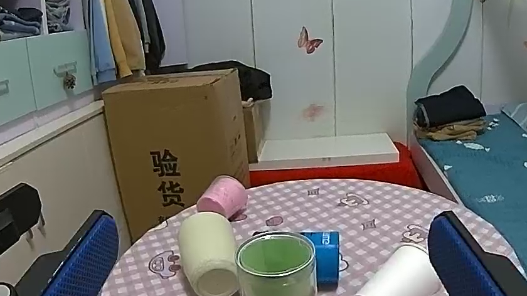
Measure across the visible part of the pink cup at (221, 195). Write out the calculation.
Real size ≈ 7.5 cm
Endpoints: (204, 191), (247, 201)
Size in the image = √((247 − 204)² + (201 − 191)²) = 44 px
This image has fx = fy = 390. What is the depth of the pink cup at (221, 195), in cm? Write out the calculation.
Depth = focal length × real size ÷ size in the image = 390 × 7.5 ÷ 44 = 66.5 cm
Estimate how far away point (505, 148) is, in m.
1.447
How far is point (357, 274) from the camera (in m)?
0.459
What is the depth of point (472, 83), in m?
1.835
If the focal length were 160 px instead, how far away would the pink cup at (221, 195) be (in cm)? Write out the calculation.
Depth = focal length × real size ÷ size in the image = 160 × 7.5 ÷ 44 = 27.3 cm
